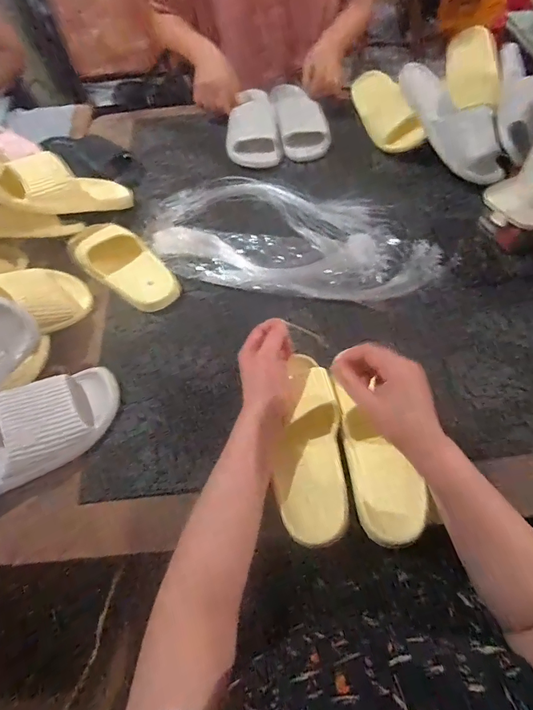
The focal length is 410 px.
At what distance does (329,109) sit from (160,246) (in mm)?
498

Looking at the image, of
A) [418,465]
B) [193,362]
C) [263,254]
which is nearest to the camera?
[418,465]

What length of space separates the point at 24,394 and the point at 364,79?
3.037 ft

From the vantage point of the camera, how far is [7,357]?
55.1 centimetres

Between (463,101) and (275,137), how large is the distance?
1.296 ft

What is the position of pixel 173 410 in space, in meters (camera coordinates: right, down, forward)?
(-0.131, 0.079, 0.587)

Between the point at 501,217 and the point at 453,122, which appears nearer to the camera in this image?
the point at 501,217

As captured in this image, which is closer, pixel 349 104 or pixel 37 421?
pixel 37 421

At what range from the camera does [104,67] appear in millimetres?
2260

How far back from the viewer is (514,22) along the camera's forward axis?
2.937ft

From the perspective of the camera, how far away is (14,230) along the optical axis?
0.658 m

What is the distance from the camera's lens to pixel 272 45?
977mm

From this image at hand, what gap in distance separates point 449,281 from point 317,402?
330 millimetres

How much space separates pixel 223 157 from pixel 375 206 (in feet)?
1.109

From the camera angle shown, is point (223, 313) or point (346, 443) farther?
point (223, 313)

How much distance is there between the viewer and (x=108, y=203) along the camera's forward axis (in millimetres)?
757

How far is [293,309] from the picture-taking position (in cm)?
66.2

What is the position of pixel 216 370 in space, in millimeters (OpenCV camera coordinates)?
(-74, 24, 615)

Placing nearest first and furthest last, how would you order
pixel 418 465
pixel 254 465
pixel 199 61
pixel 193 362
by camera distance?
pixel 418 465
pixel 254 465
pixel 193 362
pixel 199 61

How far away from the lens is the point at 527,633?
1.192ft

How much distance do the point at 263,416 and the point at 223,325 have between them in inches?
8.19

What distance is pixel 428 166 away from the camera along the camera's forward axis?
777 millimetres

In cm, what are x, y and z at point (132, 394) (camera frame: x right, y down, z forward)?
(-19.1, 5.7, 59.2)
